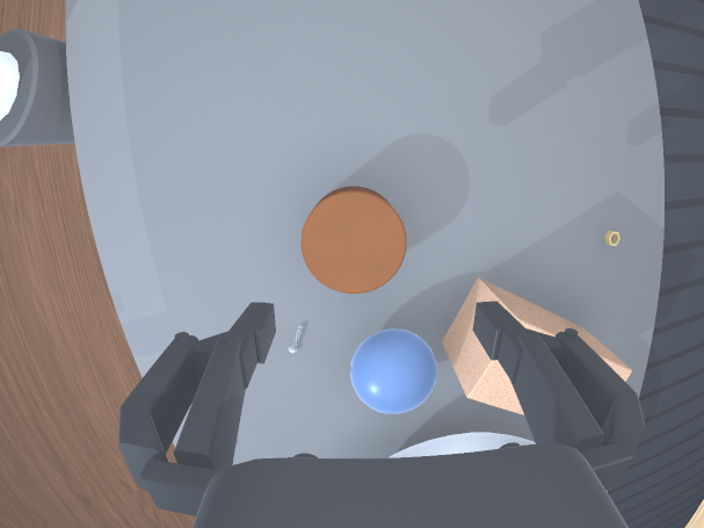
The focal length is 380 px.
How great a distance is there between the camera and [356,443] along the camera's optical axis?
0.26 m

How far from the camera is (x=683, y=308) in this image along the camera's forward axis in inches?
9.23

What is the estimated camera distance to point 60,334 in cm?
110.3

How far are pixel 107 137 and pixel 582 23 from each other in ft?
1.04

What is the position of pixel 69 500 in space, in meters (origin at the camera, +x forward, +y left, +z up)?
(1.424, 1.628, -1.374)

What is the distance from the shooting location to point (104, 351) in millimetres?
1116

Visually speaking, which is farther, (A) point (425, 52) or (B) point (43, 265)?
(B) point (43, 265)

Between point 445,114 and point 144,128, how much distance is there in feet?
0.59

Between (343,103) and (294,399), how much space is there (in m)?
0.19

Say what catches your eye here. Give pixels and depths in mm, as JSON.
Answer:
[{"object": "nut", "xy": [615, 238], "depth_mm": 214}, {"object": "cylinder", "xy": [354, 240], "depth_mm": 185}, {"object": "bolt", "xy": [297, 335], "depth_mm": 231}, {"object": "ball", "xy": [393, 370], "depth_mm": 189}]

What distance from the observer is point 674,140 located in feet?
0.65

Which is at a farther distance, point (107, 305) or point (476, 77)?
point (107, 305)

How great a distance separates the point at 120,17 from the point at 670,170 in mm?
401

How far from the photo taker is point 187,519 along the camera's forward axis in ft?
4.52

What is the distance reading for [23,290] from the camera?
41.58 inches

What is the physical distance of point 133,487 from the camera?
52.35 inches

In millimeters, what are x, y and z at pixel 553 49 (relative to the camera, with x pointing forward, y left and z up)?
(183, -125, 132)
